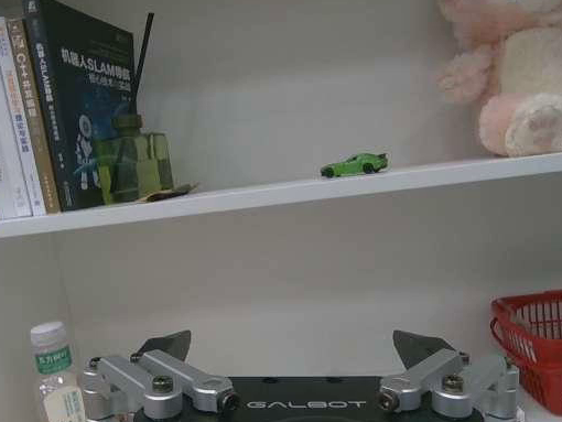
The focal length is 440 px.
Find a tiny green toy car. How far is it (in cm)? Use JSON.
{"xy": [354, 166], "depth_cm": 51.7}
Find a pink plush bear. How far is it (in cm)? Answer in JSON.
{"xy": [533, 58], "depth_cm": 51.7}
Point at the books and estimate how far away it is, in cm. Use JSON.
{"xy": [28, 106], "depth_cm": 52.7}
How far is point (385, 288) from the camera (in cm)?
71.6
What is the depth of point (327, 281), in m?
0.722
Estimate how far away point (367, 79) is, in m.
0.662
